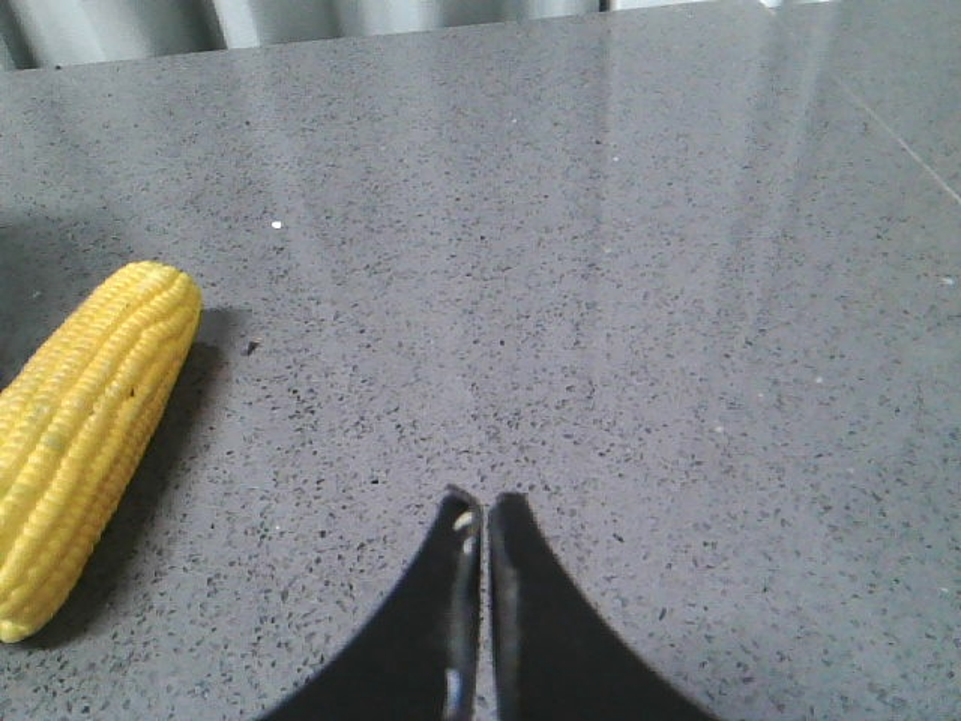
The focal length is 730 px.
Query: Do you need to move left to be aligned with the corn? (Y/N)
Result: Y
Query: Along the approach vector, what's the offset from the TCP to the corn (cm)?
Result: about 12.7 cm
